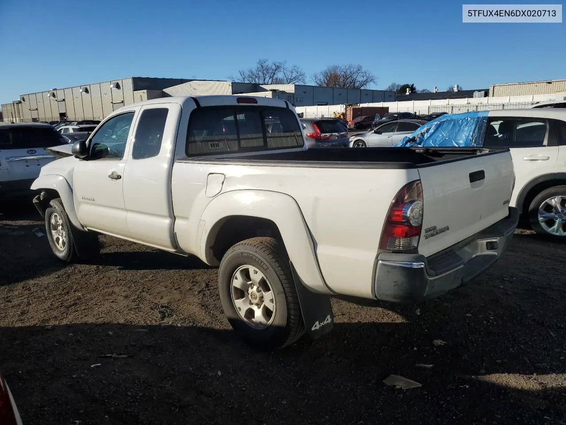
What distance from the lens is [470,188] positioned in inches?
120

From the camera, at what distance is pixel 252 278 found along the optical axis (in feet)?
11.1

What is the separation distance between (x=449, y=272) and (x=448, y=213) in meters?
0.38

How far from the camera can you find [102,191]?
4.62 meters

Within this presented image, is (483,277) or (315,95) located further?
(315,95)

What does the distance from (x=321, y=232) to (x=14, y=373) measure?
2.44 meters

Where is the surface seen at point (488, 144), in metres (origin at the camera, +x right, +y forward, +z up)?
(3.13, 6.61, 1.03)

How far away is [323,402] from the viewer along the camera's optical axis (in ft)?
9.24

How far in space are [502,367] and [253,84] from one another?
6122 cm

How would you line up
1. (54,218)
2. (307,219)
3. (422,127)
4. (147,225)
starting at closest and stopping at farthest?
(307,219), (147,225), (54,218), (422,127)

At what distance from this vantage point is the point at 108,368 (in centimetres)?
322

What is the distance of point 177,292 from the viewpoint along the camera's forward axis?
15.1 feet

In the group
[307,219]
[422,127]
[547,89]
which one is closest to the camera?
[307,219]

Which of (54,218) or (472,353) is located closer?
(472,353)

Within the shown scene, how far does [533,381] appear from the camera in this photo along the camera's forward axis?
2.95 metres

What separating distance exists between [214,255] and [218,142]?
1189mm

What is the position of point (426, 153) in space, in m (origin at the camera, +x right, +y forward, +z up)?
(1.50, 4.52, 0.61)

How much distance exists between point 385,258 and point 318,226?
48cm

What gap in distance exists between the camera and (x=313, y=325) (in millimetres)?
3102

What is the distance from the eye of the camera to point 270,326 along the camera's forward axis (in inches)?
129

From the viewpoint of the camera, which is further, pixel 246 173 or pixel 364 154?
pixel 364 154

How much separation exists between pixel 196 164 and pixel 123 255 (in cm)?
299

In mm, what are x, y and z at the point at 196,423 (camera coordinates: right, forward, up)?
(-529, 2643, -1283)
